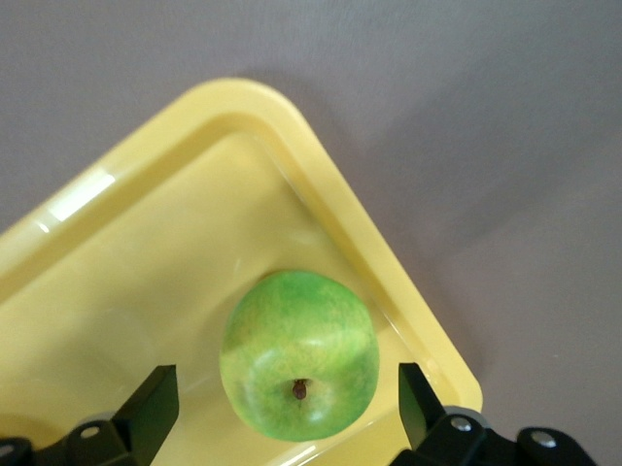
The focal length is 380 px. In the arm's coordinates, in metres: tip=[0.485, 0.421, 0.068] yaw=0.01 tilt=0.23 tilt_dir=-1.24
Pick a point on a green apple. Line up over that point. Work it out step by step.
Green apple: at (298, 351)
Where the gripper would land: (288, 371)
Offset right in the picture ≈ 0.005 m
Offset up in the picture ≈ 0.010 m
Picture right, in the arm's axes = (cos(yaw), sin(yaw)) = (cos(0.01), sin(0.01)) = (1.000, 0.010)
Picture up, in the arm's axes = (-sin(yaw), cos(yaw)) = (-0.010, 1.000)
Move = offset right · picture right + offset up · picture up = 0.005 · (1.000, 0.010) + 0.010 · (-0.010, 1.000) = (0.005, 0.010) m
Goal = tip + move = (0.485, 0.421) + (0.005, 0.010) = (0.490, 0.431) m
Distance to move = √(0.005² + 0.010²) = 0.011 m
Lined up already (within 0.02 m)? 0.011 < 0.02, so yes
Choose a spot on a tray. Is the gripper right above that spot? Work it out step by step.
Tray: at (126, 272)
Where the gripper would land: (288, 371)
Offset right in the picture ≈ -0.088 m
Offset up in the picture ≈ 0.023 m
Picture right, in the arm's axes = (cos(yaw), sin(yaw)) = (cos(0.01), sin(0.01)) = (1.000, 0.010)
Picture up, in the arm's axes = (-sin(yaw), cos(yaw)) = (-0.010, 1.000)
Move = offset right · picture right + offset up · picture up = -0.088 · (1.000, 0.010) + 0.023 · (-0.010, 1.000) = (-0.088, 0.022) m
Goal = tip + move = (0.485, 0.421) + (-0.088, 0.022) = (0.397, 0.443) m
Distance to move = √((-0.088)² + 0.022²) = 0.091 m
Lined up (within 0.02 m)? 0.091 ≥ 0.02, so no
